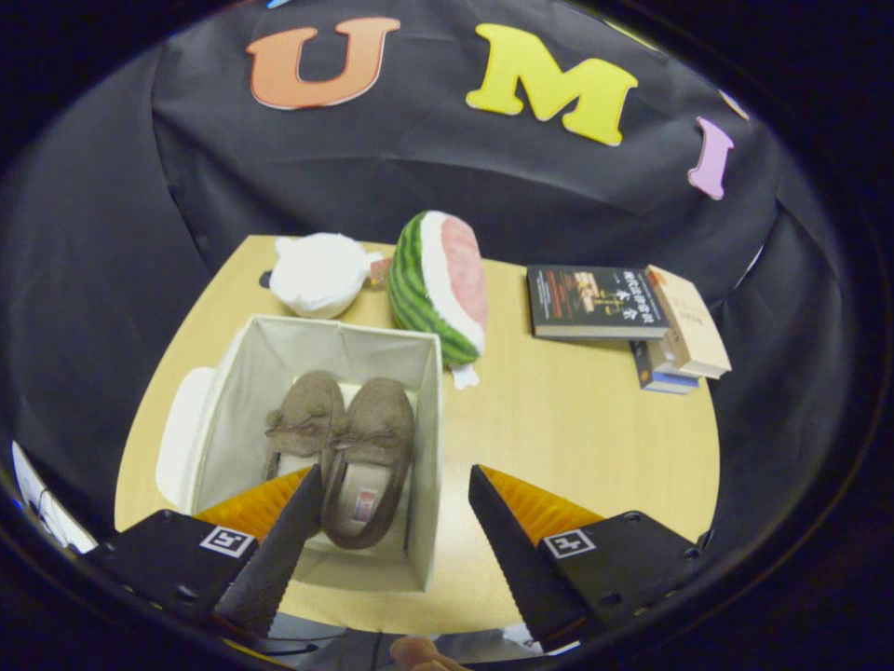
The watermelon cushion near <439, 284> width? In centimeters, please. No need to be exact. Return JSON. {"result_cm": 13}
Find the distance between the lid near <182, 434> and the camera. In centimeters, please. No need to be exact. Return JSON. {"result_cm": 32}
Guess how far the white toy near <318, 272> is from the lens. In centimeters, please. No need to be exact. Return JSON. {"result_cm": 42}
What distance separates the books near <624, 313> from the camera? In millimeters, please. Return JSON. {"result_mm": 434}
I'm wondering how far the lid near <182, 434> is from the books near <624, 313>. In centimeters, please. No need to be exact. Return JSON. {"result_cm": 76}
